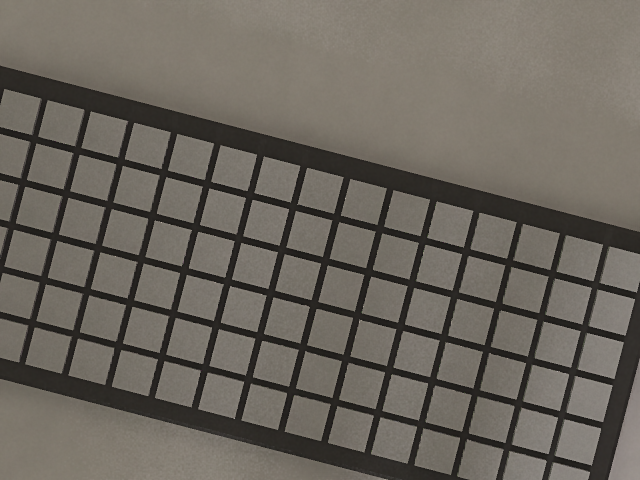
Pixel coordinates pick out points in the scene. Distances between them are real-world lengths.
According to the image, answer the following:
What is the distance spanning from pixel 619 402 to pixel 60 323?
241mm

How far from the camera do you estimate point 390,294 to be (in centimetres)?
58.1

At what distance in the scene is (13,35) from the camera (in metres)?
0.598

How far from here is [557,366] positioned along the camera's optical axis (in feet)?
1.917

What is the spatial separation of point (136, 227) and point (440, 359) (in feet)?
0.464

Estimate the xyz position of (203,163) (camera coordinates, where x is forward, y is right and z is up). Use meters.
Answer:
(0.581, -0.050, 0.033)

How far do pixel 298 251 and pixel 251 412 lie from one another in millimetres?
71

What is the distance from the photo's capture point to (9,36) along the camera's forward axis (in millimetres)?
598

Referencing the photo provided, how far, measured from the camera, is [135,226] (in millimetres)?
581

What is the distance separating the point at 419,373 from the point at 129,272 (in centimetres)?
13.1

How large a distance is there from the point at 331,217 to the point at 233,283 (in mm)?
50

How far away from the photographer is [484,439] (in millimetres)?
584

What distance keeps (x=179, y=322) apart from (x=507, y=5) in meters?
0.198

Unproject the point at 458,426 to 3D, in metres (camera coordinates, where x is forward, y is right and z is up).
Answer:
(0.581, 0.059, -0.079)

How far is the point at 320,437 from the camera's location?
58.1 centimetres

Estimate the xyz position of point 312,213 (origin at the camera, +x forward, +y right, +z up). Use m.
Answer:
(0.584, -0.003, 0.011)

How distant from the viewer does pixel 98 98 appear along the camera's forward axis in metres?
0.584

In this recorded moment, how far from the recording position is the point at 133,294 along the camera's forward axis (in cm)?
58.4
